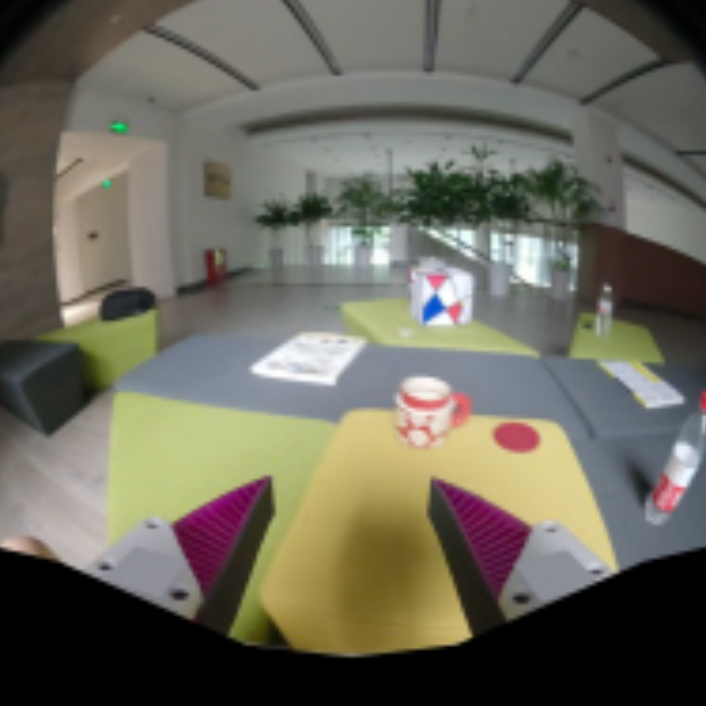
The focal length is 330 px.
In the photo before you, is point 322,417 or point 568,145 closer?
point 322,417

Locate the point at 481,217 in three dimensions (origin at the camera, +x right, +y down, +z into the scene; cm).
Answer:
(160.5, -170.5, 366.8)

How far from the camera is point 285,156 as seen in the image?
268.41 inches

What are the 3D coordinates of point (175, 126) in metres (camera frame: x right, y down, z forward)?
(-2.719, -3.501, 3.571)

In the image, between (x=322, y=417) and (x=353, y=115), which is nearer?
(x=322, y=417)

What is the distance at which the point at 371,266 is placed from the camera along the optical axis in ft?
20.966

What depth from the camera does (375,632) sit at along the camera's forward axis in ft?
0.825

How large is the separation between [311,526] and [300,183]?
28.738ft

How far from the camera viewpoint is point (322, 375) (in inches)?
34.02

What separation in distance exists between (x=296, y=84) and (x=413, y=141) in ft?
11.972

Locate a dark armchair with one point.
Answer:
[32, 379]

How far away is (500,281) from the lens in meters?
3.772

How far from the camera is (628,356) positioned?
38.01 inches

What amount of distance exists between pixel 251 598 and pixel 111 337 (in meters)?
1.821

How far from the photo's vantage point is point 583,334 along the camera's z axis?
1.236 m

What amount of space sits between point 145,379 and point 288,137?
21.645 feet

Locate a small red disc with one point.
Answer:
(515, 432)

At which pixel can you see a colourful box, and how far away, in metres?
[439, 300], 1.251 metres

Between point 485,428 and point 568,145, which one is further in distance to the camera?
point 568,145

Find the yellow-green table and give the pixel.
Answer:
(345, 504)

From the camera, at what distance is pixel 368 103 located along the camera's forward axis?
415.6 cm
